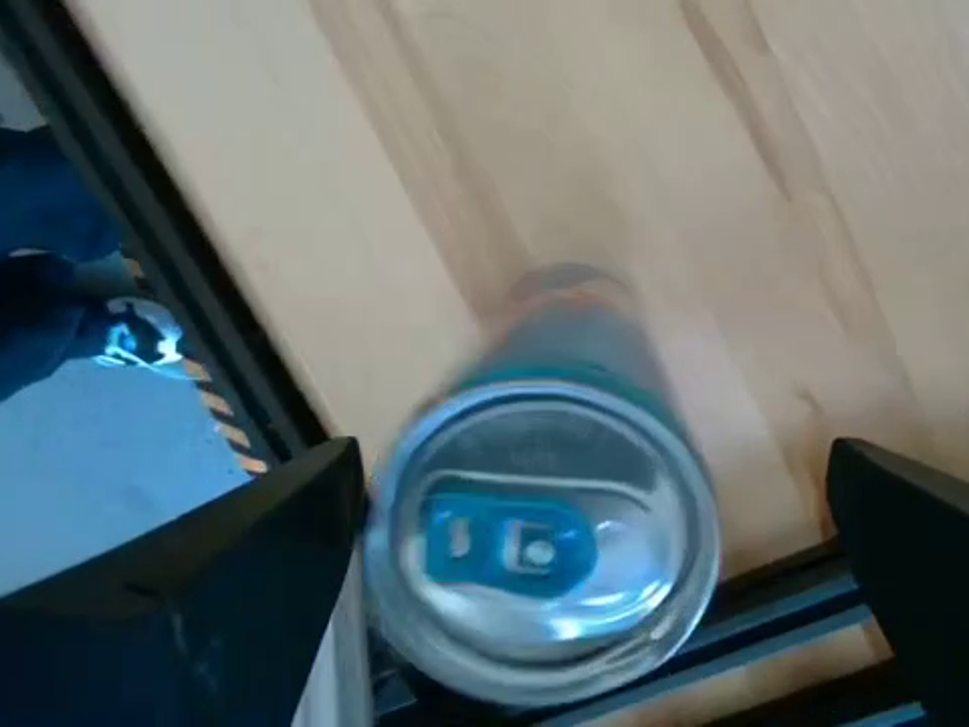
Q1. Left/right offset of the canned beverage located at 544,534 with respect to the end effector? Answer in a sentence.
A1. To be in line with the canned beverage located at 544,534, the fingertips should slide 1.0 centimeters left.

